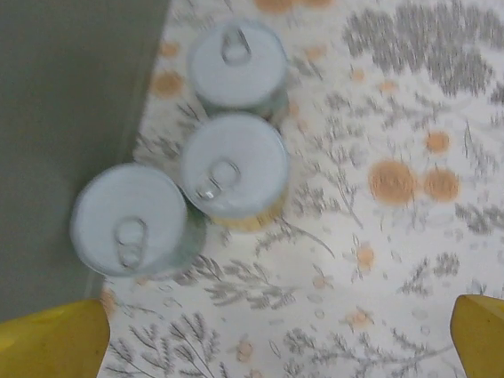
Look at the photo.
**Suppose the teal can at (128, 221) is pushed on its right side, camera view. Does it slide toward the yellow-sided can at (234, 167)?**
no

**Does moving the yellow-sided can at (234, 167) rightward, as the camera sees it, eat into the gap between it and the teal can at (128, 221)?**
no

